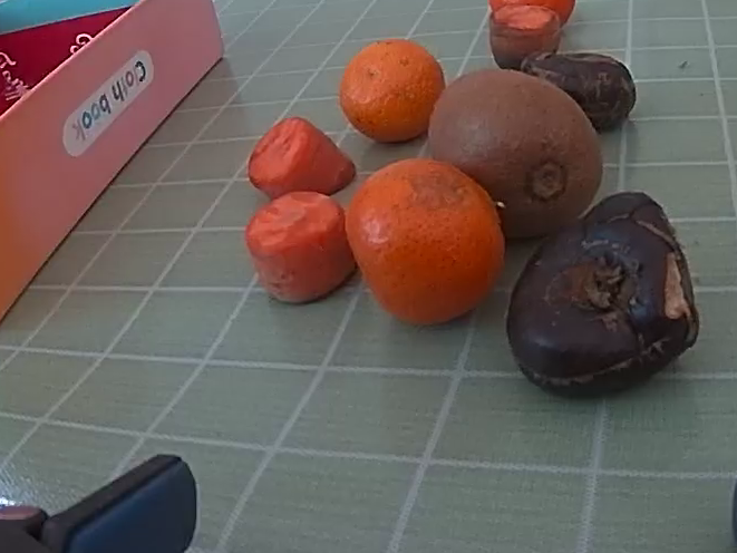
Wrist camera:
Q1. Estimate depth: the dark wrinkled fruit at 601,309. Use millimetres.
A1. 183 millimetres

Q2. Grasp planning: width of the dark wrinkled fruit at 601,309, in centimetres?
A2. 4.5 centimetres

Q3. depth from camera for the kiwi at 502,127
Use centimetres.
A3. 22.3 centimetres

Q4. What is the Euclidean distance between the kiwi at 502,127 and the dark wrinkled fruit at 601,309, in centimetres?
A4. 6.5 centimetres

